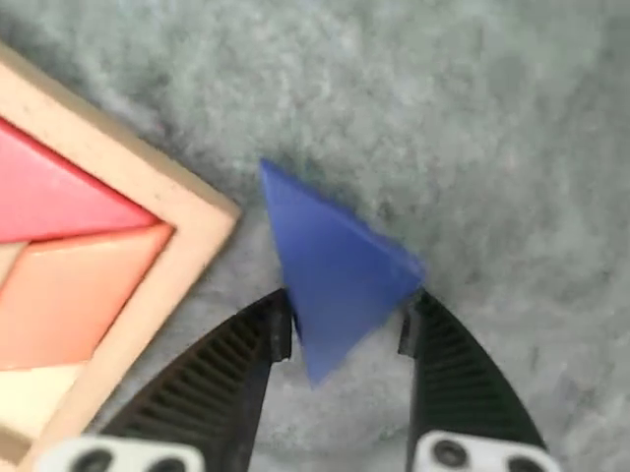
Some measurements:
Prompt: Less than 0.052 m between the lens and the wooden tray located at (151, 207)?
Response: No.

Prompt: Less than 0.19 m between the lens and the grey carpet located at (512, 118)?
Response: Yes.

Prompt: Less than 0.24 m between the lens and the blue triangle located at (335, 260)?
Response: Yes.

Prompt: Less than 0.1 m between the lens and pixel (262, 432)?
Response: No.

